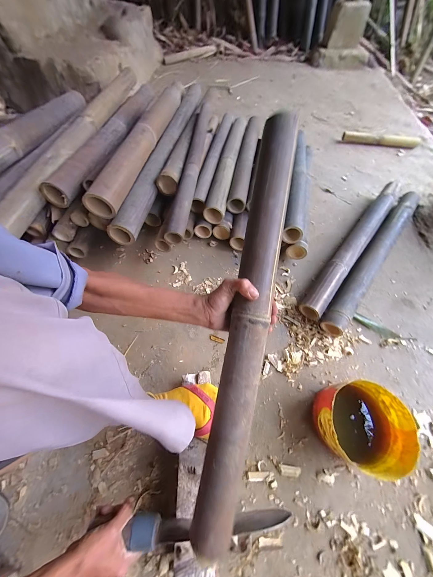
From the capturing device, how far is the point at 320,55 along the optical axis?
123.9 cm

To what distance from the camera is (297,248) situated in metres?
0.614

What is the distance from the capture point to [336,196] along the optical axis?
0.805 metres

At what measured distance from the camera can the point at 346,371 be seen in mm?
518

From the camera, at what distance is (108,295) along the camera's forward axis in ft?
1.081

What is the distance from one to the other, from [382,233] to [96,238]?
893mm

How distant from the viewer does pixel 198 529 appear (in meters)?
0.289

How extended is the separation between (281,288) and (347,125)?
1.048 meters

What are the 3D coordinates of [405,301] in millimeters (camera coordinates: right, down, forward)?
(531, 37, 595)

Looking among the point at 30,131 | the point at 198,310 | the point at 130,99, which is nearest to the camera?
the point at 198,310

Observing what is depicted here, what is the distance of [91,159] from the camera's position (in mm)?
700

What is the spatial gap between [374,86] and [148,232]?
60.02 inches

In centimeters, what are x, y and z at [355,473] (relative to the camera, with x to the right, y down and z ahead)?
(28.2, 37.7, 43.0)

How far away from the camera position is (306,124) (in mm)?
1051

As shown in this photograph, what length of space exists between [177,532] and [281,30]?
2.206 meters

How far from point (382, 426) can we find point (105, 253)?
87.4 cm

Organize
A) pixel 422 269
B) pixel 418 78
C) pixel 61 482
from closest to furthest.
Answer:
pixel 61 482 < pixel 422 269 < pixel 418 78

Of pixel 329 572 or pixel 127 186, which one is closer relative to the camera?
pixel 329 572

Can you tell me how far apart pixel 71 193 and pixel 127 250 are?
0.218 metres

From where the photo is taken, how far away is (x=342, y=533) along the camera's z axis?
1.271 feet

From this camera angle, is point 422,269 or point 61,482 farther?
point 422,269

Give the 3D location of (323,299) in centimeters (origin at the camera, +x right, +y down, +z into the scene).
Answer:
(27.7, 2.8, 54.8)

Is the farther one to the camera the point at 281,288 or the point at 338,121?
the point at 338,121
